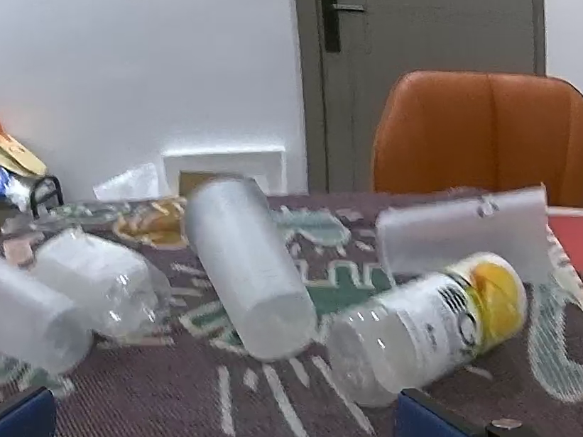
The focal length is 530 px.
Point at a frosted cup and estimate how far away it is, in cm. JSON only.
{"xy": [233, 235], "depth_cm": 39.6}
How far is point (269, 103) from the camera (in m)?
1.765
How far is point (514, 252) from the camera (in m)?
0.364
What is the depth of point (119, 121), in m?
1.903
